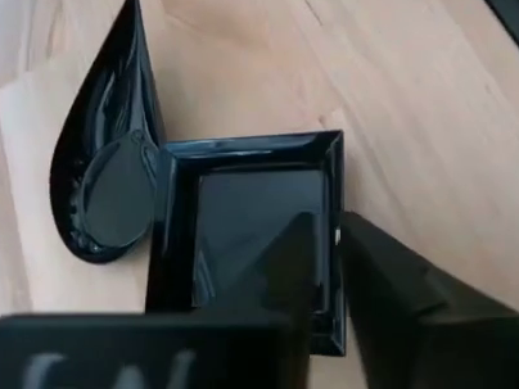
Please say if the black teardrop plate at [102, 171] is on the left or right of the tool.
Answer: left
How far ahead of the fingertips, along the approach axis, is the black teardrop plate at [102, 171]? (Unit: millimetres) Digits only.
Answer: 48
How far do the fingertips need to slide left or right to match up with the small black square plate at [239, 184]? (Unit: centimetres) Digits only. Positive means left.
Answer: +2.7
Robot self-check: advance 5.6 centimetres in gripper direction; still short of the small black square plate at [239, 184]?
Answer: No.
